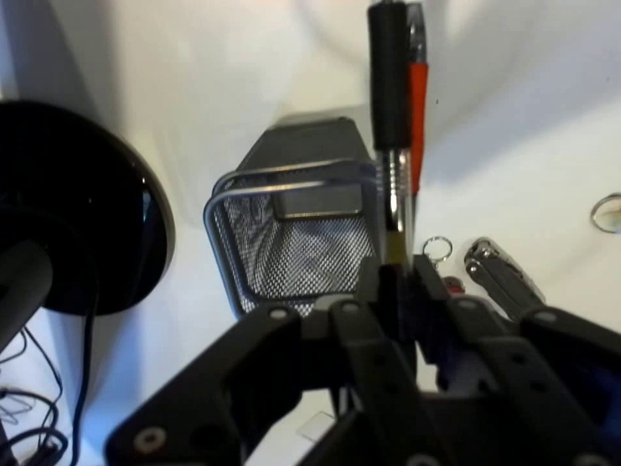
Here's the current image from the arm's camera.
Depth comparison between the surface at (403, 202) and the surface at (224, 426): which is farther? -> the surface at (403, 202)
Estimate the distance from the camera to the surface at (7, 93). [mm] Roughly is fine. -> 359 mm
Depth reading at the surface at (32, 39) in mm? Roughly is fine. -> 336 mm
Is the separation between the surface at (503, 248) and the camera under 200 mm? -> no
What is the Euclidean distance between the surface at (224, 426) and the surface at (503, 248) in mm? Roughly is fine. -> 369 mm
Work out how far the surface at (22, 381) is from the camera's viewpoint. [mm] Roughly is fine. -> 536 mm
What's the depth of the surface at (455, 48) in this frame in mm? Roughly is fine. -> 324 mm
